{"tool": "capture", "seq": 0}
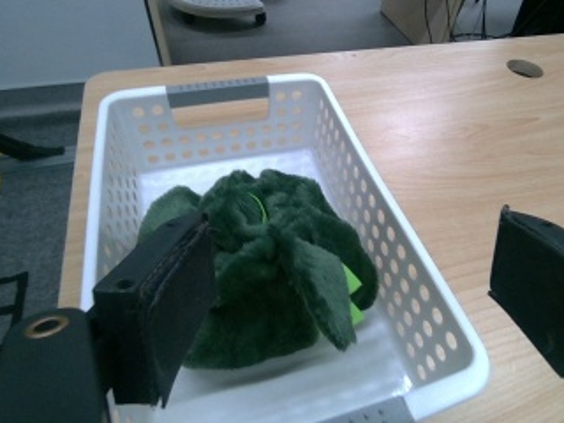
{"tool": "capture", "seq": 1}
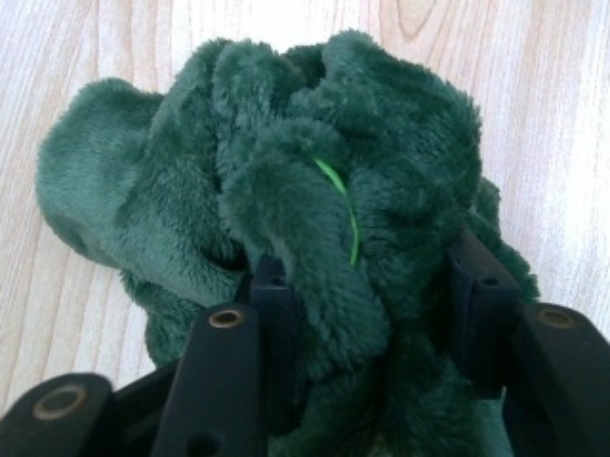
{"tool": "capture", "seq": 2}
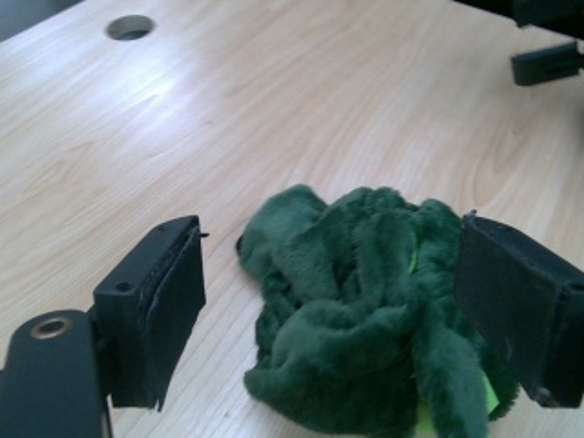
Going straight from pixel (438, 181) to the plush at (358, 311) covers 17.2 centimeters.
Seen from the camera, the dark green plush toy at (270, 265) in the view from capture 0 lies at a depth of 19.1 centimeters.
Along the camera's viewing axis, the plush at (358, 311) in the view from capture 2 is 15.7 centimeters out.
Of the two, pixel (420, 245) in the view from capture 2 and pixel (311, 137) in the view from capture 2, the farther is pixel (311, 137) in the view from capture 2.
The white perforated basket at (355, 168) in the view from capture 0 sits 26.6 centimeters from the camera.
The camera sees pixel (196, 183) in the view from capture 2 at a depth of 29.0 centimeters.
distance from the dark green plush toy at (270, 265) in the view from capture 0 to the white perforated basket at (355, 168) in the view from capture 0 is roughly 11.0 centimeters
